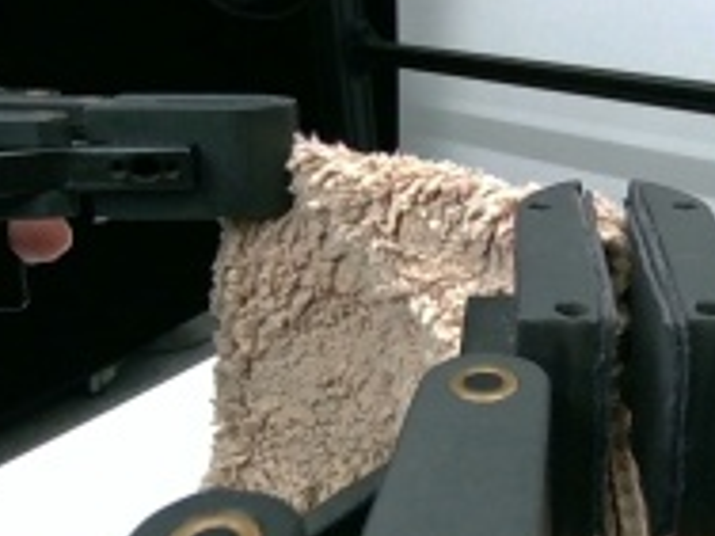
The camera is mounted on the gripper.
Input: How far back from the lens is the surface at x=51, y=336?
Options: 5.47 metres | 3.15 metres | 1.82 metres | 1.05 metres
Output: 1.82 metres
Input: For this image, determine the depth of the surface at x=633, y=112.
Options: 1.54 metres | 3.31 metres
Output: 1.54 metres
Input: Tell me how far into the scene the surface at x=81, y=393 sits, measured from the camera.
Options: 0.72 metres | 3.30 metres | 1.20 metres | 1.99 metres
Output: 1.99 metres
